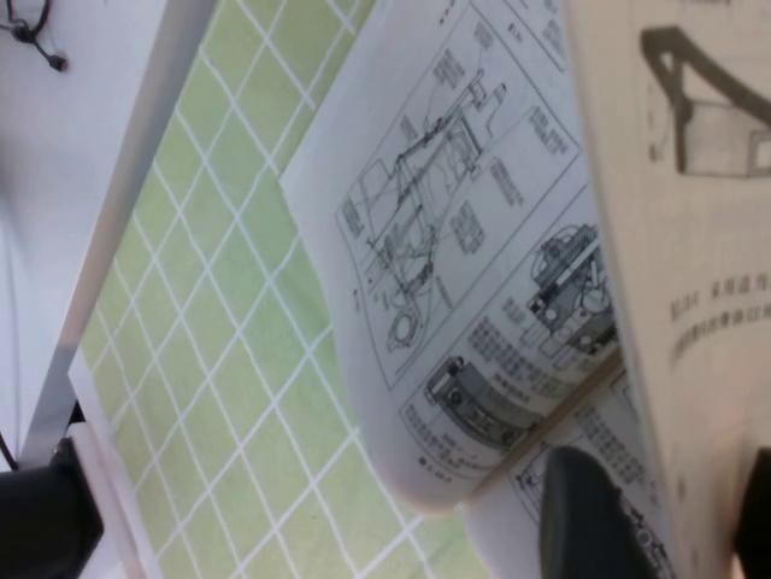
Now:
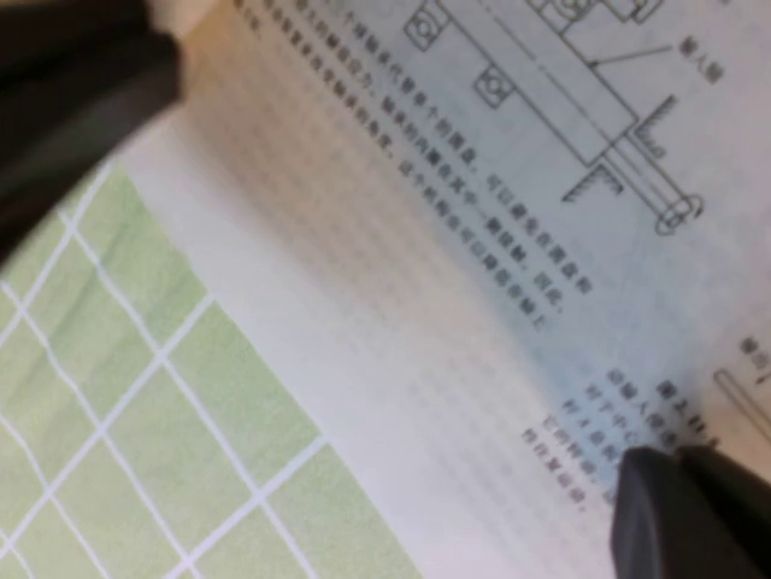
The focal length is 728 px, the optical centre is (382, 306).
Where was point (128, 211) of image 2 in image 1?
[459, 541]
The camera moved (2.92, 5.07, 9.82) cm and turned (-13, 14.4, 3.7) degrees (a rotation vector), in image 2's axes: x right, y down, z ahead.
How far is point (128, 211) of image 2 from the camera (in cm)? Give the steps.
In image 1: (459, 541)
Lens distortion: small
With the camera's turn undone = (459, 541) rotated by (13, -14.4, -3.7) degrees = (284, 369)
Disparity in y = 369 - 211 = 158 px
Pixels from centre = 369 - 306 = 63 px
Depth = (focal length * move down - pixels from centre * move ahead) / disparity = (728 * 5.07 - 63 * 9.82) / 158 = (3690.96 - 618.66) / 158 = 3072.3 / 158 = 19.4 cm
